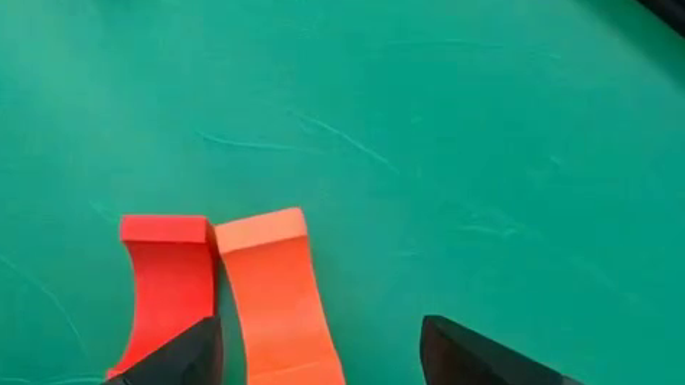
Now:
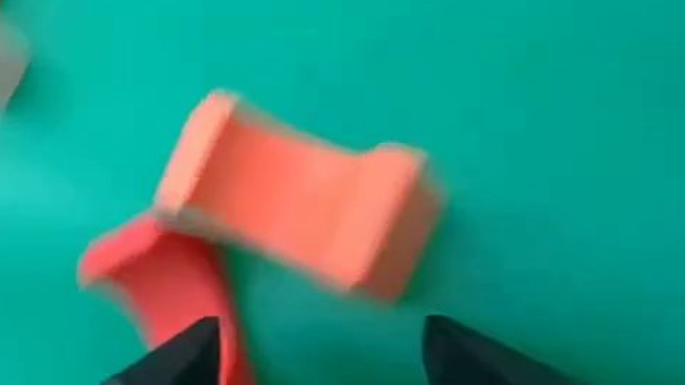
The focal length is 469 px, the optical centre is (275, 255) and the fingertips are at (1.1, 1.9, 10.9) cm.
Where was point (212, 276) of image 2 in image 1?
[213, 282]
